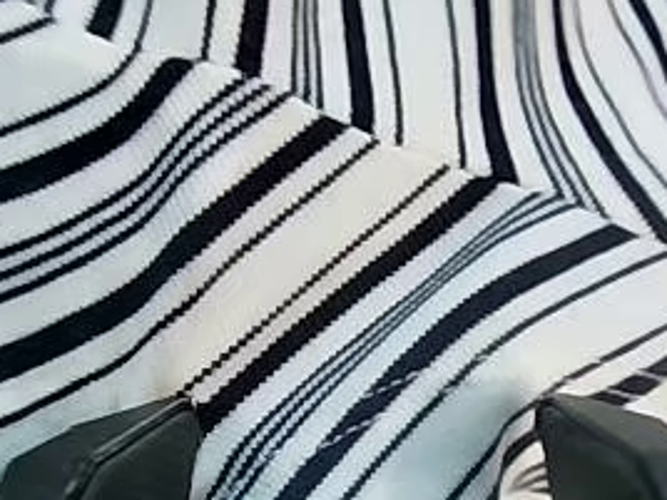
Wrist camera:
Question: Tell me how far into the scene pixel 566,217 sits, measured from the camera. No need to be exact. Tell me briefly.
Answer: 13 cm from the camera.

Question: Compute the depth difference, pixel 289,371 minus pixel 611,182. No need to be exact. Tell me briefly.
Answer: Roughly -3 cm.

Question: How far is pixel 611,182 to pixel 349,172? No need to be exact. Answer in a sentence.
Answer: I get 5 cm.

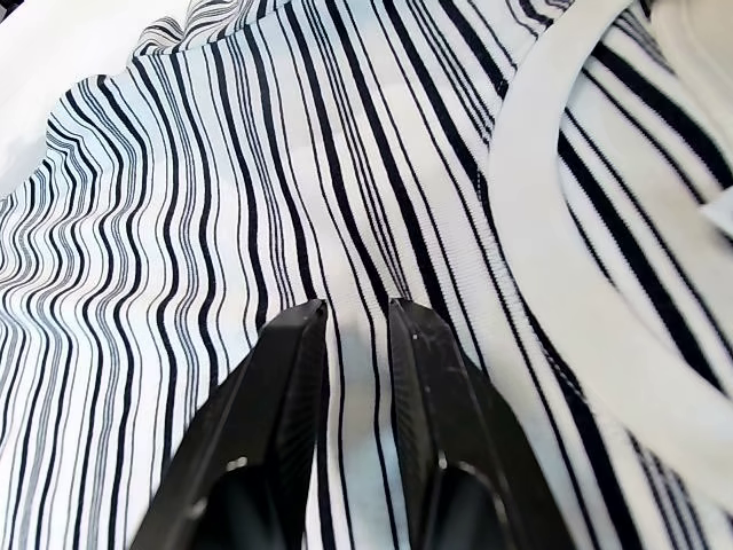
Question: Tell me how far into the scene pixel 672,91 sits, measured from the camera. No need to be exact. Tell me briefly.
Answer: 9 cm from the camera.

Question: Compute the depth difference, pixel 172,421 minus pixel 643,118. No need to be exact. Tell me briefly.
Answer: Roughly 4 cm.

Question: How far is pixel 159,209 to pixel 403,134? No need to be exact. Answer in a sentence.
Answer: I get 12 cm.

